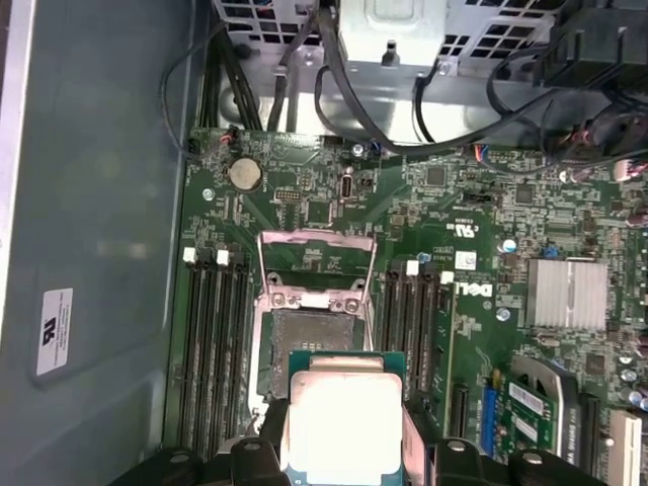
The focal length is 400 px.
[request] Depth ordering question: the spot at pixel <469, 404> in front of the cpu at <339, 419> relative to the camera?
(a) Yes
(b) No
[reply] b
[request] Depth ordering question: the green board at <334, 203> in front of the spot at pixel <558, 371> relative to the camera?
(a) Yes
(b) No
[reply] b
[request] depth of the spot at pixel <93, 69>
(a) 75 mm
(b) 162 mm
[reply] b
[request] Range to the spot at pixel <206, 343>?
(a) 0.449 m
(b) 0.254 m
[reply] b
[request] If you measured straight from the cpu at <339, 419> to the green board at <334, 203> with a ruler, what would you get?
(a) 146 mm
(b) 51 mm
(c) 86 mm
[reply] a
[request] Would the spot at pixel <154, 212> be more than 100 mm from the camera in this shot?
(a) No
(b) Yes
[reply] b
